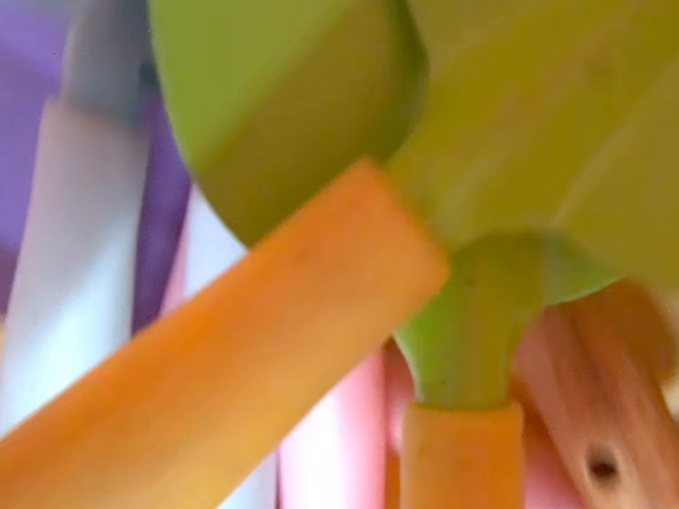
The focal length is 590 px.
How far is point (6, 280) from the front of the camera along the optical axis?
165mm

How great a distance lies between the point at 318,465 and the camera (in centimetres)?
12.4

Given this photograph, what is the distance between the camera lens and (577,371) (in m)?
0.099

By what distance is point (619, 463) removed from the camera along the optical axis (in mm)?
95

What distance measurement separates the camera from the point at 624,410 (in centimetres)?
9.5

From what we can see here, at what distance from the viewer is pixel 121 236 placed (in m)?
0.132

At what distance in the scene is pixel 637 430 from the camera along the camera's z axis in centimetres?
9.4

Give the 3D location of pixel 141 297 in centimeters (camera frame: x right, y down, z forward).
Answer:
(-4.1, 1.0, 14.2)

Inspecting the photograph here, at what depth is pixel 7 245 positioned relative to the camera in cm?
16.6

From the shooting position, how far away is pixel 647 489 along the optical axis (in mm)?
93
